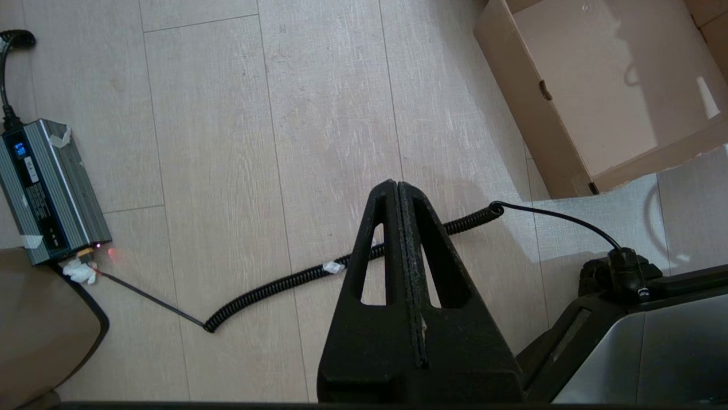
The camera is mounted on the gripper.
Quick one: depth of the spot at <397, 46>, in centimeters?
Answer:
63.0
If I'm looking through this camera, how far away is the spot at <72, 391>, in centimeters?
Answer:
63.2
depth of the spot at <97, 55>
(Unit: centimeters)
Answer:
63.4
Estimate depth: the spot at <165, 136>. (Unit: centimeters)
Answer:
63.1
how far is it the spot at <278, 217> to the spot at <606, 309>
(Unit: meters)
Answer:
0.476
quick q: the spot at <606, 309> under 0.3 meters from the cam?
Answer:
No
